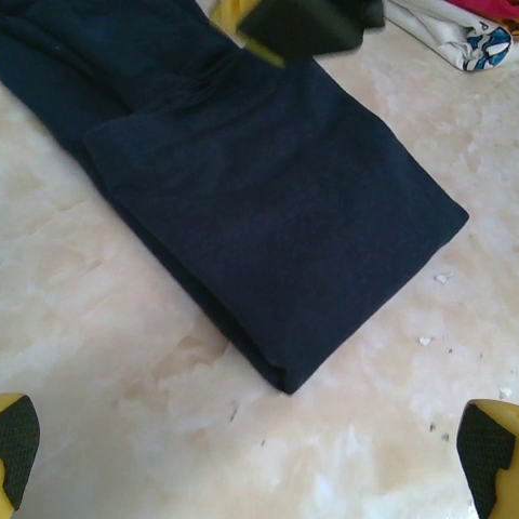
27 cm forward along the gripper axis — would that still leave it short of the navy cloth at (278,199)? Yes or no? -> No.
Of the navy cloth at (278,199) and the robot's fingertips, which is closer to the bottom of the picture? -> The robot's fingertips.
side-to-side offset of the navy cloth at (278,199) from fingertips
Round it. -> Right by 2 cm.
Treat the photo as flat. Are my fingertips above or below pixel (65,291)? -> Below.
